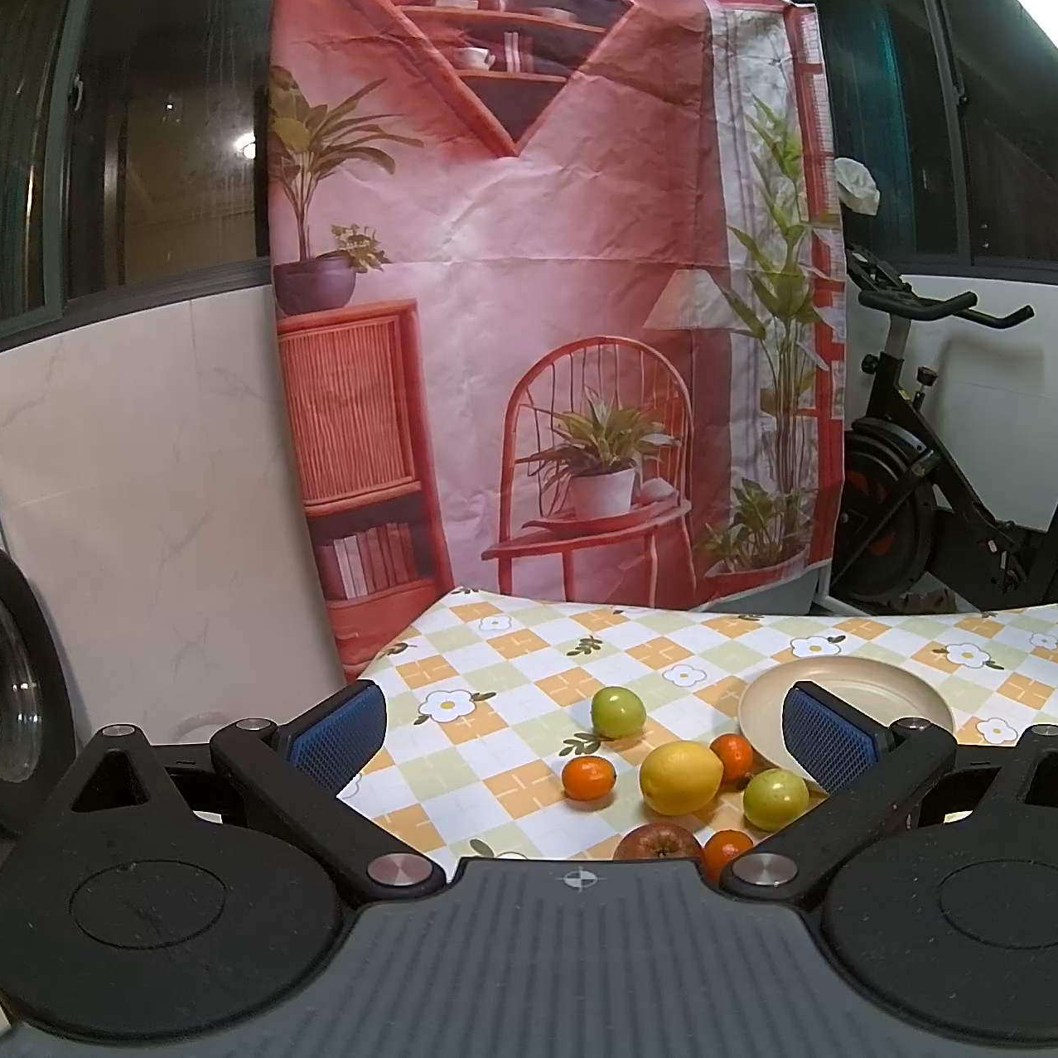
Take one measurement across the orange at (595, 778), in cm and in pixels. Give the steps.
Actual span: about 4.1 cm
Edges: (561, 778), (615, 778)
Span in pixels = 615 - 561 = 54 px
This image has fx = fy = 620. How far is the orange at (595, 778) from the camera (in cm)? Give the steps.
Depth = focal length * actual span / span in pixels = 620 * 4.1 / 54 = 47.1 cm
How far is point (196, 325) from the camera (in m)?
0.956
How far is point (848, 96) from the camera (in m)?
1.644
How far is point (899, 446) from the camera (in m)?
1.404
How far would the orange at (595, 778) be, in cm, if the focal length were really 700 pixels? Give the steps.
Depth = focal length * actual span / span in pixels = 700 * 4.1 / 54 = 53.1 cm
